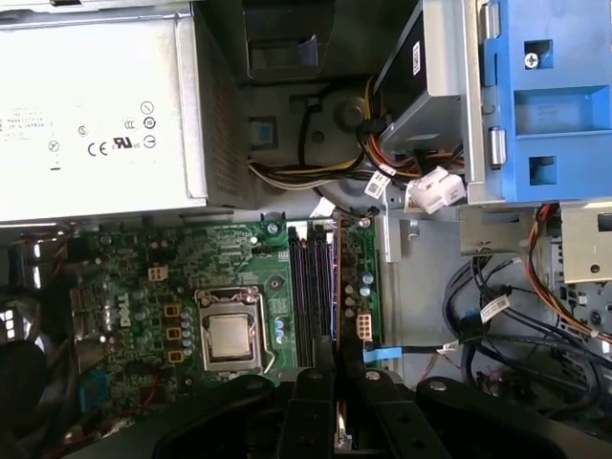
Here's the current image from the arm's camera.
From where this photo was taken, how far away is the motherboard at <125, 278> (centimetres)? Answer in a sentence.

Measured from the camera, the motherboard at <125, 278> is 29.9 centimetres away.

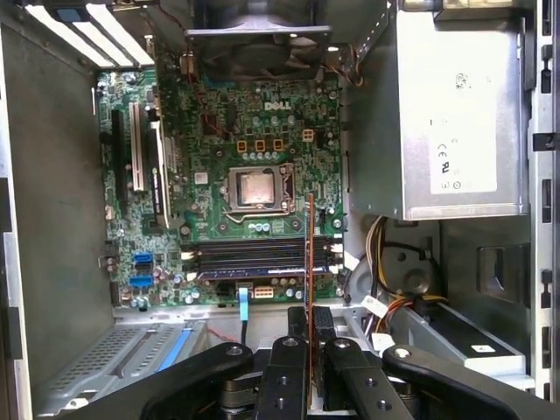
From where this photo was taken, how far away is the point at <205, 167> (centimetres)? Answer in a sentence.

Measured from the camera, the point at <205, 167> is 35.5 centimetres away.

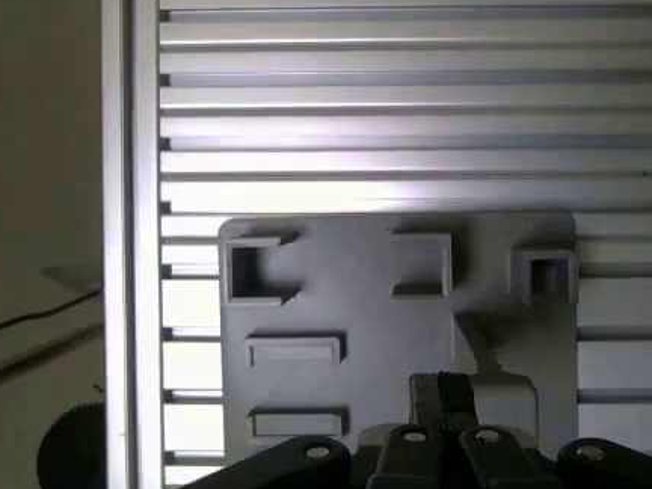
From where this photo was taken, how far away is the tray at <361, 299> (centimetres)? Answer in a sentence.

Measured from the camera, the tray at <361, 299> is 36.3 centimetres away.

